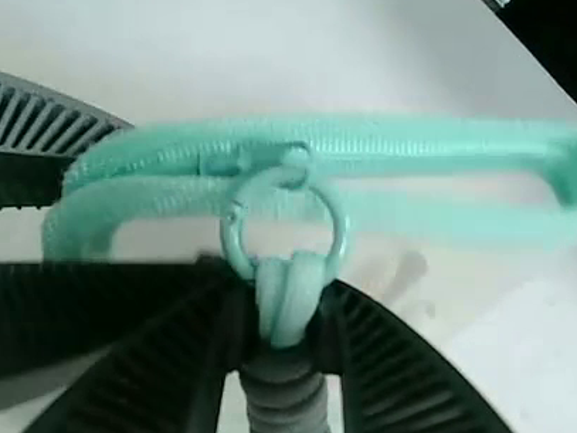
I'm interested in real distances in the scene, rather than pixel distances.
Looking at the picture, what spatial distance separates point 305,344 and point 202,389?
33 millimetres

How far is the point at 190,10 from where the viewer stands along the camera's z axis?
402mm

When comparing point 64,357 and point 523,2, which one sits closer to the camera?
point 64,357

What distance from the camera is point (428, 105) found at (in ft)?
1.367

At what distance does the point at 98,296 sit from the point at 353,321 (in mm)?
48

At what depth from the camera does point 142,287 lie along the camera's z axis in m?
0.129

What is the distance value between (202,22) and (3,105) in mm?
287

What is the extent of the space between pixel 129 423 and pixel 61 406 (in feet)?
0.036

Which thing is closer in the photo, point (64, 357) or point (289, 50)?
point (64, 357)

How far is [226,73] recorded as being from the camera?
0.388 meters

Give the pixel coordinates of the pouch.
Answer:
(448, 144)

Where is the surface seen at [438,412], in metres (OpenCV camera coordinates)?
(0.021, 0.028, 0.092)

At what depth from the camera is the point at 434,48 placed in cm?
43.9

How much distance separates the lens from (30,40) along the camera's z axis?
1.194ft

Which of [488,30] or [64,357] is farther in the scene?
[488,30]

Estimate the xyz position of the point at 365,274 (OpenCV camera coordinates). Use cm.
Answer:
(4.2, 3.2, 35.5)

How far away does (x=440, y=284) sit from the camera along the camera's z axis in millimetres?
365

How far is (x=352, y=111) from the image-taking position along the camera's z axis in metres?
0.399
